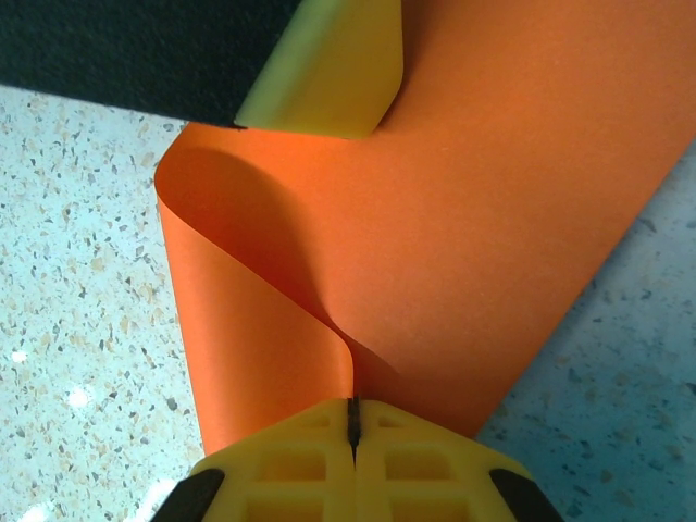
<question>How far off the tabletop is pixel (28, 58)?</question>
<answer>Its height is 60 millimeters.</answer>
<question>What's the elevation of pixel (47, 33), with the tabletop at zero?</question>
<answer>It's 60 millimeters up.</answer>
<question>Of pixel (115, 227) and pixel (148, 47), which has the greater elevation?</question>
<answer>Pixel (148, 47) is higher.</answer>
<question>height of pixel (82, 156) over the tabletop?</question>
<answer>Its height is 0 millimeters.</answer>
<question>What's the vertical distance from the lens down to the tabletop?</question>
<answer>The camera is at 88 millimeters.</answer>
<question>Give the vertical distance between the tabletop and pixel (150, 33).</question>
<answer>It's 53 millimeters up.</answer>
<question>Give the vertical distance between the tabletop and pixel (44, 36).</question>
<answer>Its height is 60 millimeters.</answer>
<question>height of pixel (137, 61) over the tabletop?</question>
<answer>It's 53 millimeters up.</answer>
